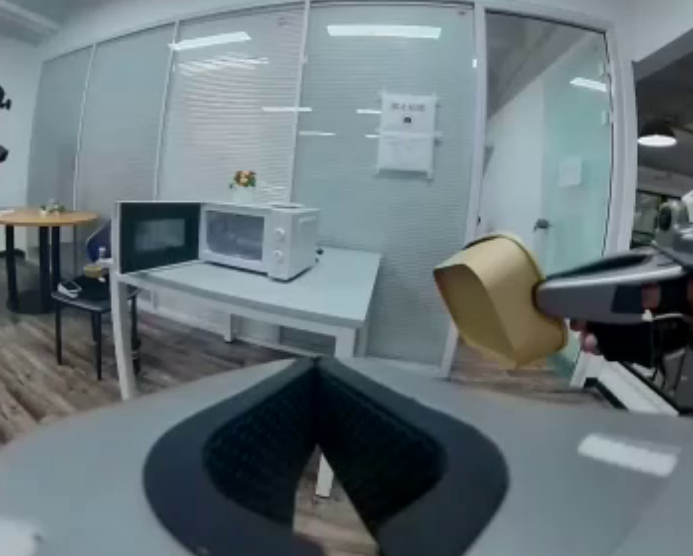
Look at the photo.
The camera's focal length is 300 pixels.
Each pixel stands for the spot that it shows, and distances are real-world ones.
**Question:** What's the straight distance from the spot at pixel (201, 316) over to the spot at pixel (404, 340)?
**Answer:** Roughly 4.8 ft.

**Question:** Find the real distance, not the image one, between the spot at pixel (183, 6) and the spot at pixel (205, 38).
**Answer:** Roughly 1.4 ft.

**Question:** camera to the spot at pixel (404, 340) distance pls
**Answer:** Roughly 6.3 ft.

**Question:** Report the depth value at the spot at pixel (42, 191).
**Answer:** Roughly 6.9 ft.

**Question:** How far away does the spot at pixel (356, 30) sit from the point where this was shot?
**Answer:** Roughly 4.8 ft.

